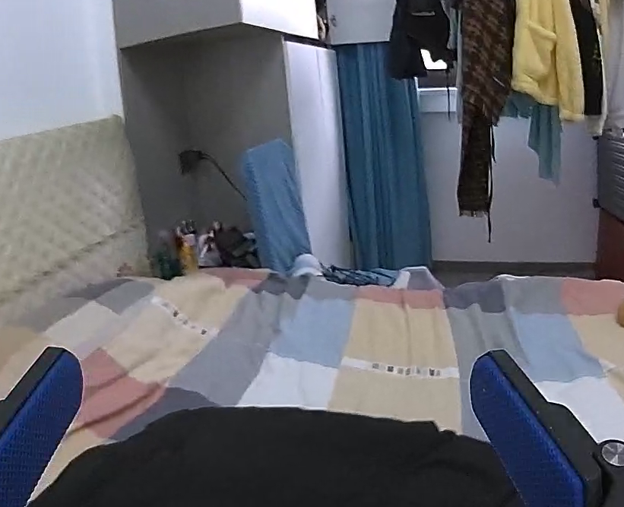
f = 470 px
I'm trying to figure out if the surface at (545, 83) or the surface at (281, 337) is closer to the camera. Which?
surface at (281, 337)
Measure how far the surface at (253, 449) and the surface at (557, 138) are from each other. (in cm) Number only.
172
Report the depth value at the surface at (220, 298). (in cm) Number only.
116
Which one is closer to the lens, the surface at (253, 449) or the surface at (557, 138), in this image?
surface at (253, 449)
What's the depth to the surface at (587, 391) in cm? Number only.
68
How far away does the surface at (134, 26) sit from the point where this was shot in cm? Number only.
126
